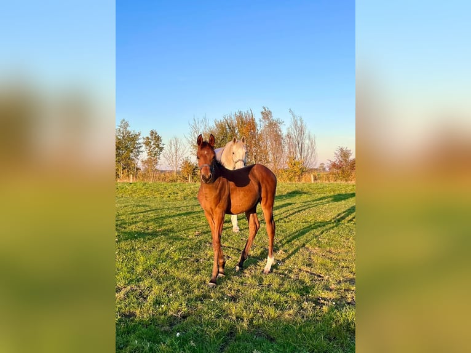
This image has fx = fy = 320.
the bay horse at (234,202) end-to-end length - 171 centimetres
